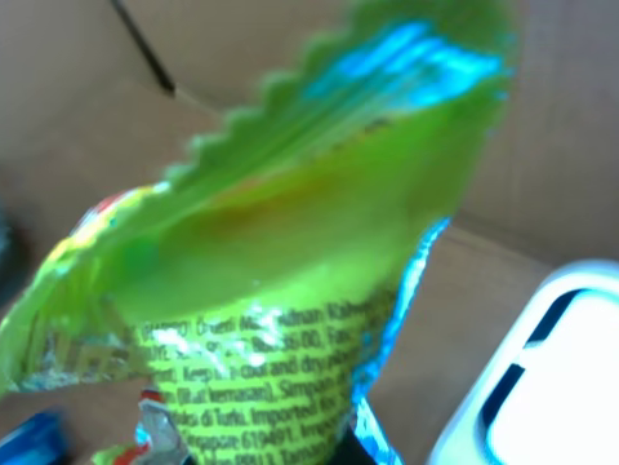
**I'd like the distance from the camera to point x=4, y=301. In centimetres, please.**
44.5 centimetres

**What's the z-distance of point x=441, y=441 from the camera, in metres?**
0.196 metres

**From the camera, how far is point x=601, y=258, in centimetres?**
26.6 centimetres

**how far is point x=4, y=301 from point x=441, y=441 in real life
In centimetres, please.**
47.5 centimetres

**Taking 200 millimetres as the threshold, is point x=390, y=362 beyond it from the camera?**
yes

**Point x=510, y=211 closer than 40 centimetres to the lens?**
yes

